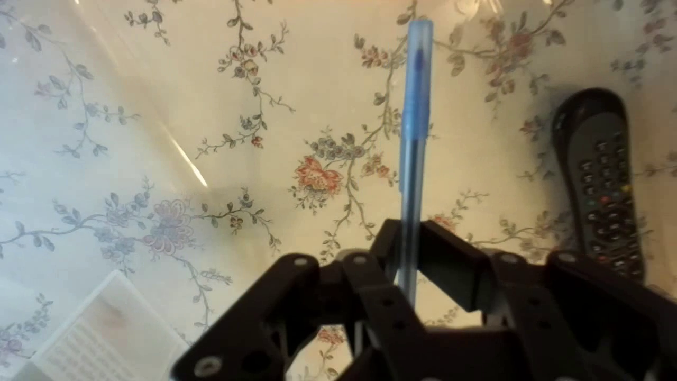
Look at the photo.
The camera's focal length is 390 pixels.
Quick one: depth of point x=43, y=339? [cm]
30.9
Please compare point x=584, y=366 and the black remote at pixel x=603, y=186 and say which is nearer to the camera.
point x=584, y=366
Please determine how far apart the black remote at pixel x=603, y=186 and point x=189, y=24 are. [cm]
31.9
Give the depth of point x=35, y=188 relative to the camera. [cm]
26.8
